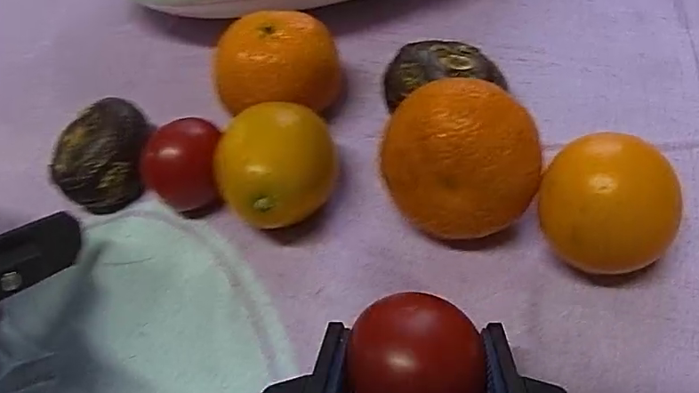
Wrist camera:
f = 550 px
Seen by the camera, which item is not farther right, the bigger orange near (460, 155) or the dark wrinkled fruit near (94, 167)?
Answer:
the dark wrinkled fruit
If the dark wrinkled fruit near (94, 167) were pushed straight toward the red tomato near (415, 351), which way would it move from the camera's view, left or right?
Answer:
right
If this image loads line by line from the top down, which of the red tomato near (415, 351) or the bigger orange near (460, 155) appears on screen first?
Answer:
the bigger orange
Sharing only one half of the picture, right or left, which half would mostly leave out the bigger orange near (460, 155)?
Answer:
left
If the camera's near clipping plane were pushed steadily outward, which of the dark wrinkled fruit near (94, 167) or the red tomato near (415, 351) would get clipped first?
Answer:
the red tomato
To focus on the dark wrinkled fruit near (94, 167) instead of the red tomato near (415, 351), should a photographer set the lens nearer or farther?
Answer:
farther
